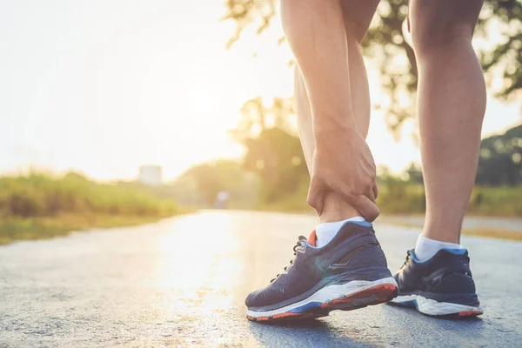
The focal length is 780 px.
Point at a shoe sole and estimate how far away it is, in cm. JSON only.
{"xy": [331, 300], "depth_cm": 120.4}
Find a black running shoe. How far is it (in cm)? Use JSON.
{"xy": [327, 277], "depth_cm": 124.0}
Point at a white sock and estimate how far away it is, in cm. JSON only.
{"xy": [331, 230], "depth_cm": 125.9}
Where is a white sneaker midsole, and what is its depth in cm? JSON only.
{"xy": [326, 296], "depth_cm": 121.6}
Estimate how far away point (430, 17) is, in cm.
146.2
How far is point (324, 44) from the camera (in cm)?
129.4
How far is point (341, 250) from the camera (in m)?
1.24
